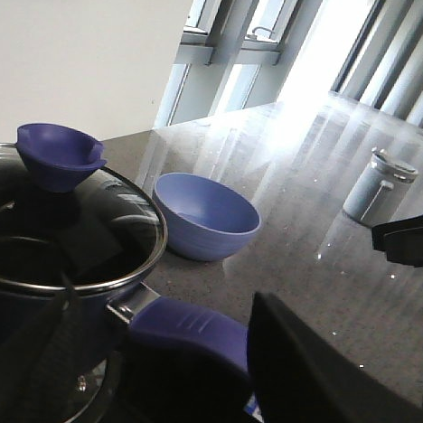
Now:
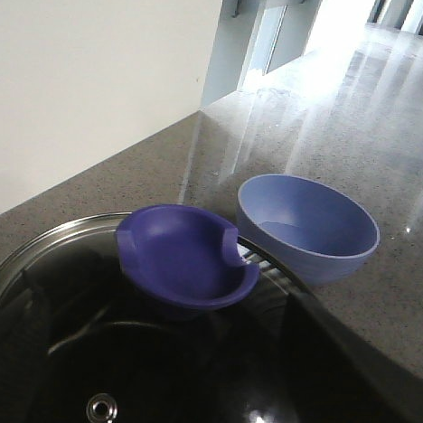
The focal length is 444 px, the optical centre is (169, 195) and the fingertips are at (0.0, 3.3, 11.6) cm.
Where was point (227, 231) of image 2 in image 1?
[95, 146]
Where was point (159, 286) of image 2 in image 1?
[39, 156]
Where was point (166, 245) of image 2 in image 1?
[53, 146]
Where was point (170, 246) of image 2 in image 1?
[57, 148]
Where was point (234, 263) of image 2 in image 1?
[90, 157]
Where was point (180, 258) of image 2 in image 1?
[60, 154]
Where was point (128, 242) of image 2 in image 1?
[25, 134]
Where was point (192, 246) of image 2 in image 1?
[71, 150]
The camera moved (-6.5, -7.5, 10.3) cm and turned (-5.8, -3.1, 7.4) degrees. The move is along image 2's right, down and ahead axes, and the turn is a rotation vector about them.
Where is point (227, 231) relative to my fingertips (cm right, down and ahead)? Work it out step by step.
Same point in image 1: (95, 146)
Lens distortion: small
Corrected for the turn = (95, 146) rotated by (5.8, 3.1, -7.4) degrees = (110, 109)
Parallax in y = 109 - 231 = -122 px
Pixels from centre = 109 - 195 = -86 px
Depth = (focal length * move down - pixels from centre * move ahead) / parallax = (444 * (-7.5) - (-86) * 10.3) / (-122) = (-3330 - (-885.8)) / (-122) = -2444.2 / (-122) = 20.0 cm
Right of the camera = (x - centre x) * depth / focal length = (227 - 169) * 20.0 / 444 = 2.6 cm
Down from the camera = (y - centre y) * depth / focal length = (231 - 195) * 20.0 / 444 = 1.6 cm
Offset = (right, down, depth) - fingertips = (2.6, 1.6, 20.0) - (0.0, 3.3, 11.6) = (2.6, -1.7, 8.4) cm
If I closed now, would that point be between the fingertips? no
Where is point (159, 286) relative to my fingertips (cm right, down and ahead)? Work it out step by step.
Same point in image 1: (39, 156)
Lens distortion: small
Corrected for the turn = (39, 156) rotated by (5.8, 3.1, -7.4) degrees = (56, 127)
Parallax in y = 127 - 286 = -159 px
Pixels from centre = 127 - 195 = -68 px
Depth = (focal length * move down - pixels from centre * move ahead) / parallax = (444 * (-7.5) - (-68) * 10.3) / (-159) = (-3330 - (-700.4)) / (-159) = -2629.6 / (-159) = 16.5 cm
Right of the camera = (x - centre x) * depth / focal length = (159 - 169) * 16.5 / 444 = -0.4 cm
Down from the camera = (y - centre y) * depth / focal length = (286 - 195) * 16.5 / 444 = 3.4 cm
Offset = (right, down, depth) - fingertips = (-0.4, 3.4, 16.5) - (0.0, 3.3, 11.6) = (-0.4, 0.1, 4.9) cm
If I closed now, would that point be between the fingertips? no
